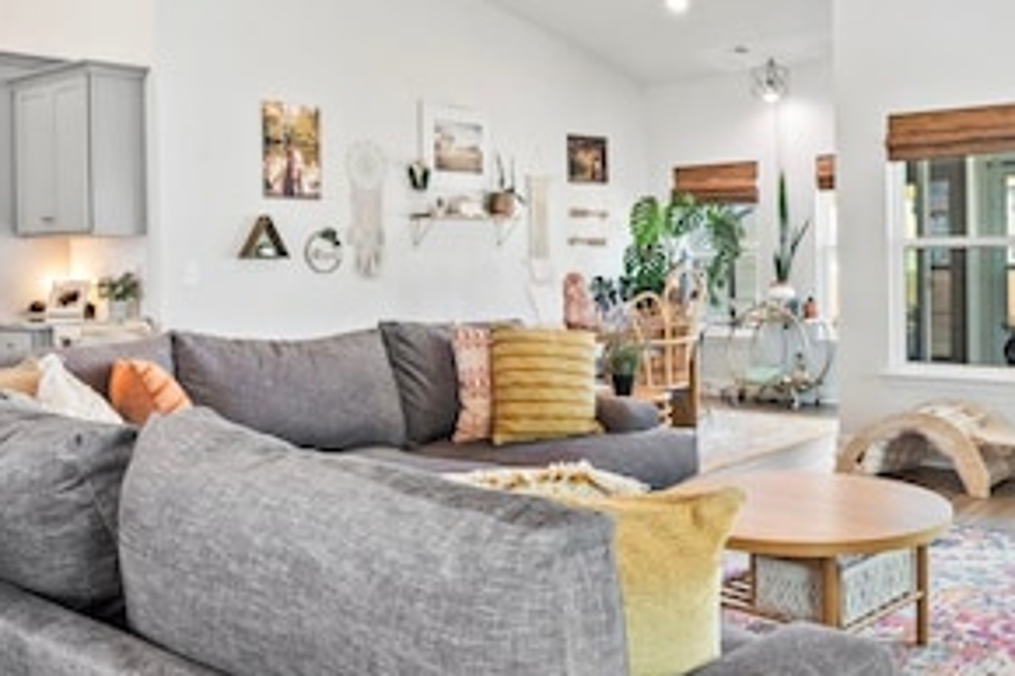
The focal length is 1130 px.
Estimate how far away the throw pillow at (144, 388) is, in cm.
347.1
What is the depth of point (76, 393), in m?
3.138
